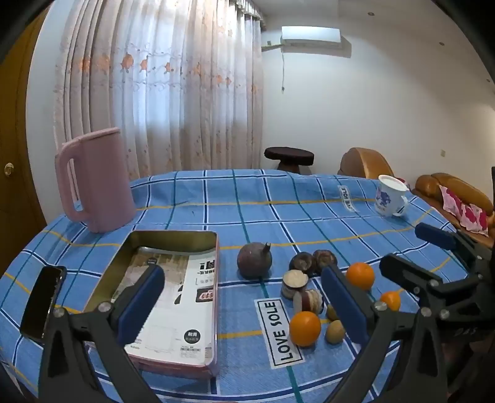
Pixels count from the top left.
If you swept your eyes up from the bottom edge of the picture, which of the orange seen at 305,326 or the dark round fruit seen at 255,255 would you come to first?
The orange
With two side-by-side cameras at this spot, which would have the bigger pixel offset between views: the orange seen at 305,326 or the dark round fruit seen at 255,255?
The orange
